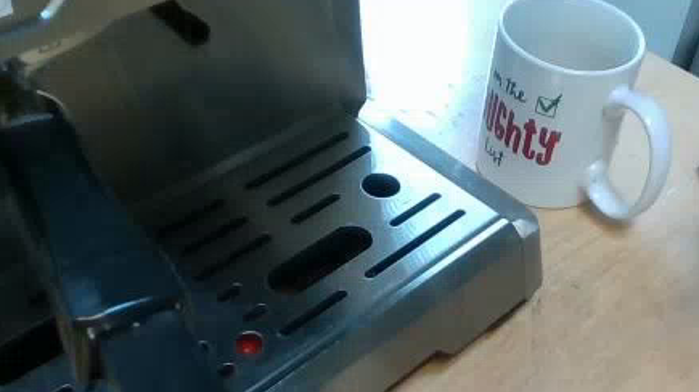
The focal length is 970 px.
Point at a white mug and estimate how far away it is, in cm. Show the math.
Position in the image: (569, 50)
Edge pixels: (565, 207), (600, 1)
Span in pixels = √((600 - 565)² + (207 - 1)²) = 209 px
Actual span ≈ 11.7 cm
Depth = focal length × actual span / span in pixels = 970 × 11.7 / 209 = 54.3 cm
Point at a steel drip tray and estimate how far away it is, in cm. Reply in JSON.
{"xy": [338, 264], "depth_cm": 43.4}
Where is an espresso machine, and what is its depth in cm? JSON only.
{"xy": [201, 262], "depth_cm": 41.7}
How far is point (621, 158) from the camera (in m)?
0.605
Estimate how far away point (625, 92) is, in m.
0.504
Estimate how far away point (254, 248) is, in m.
0.428
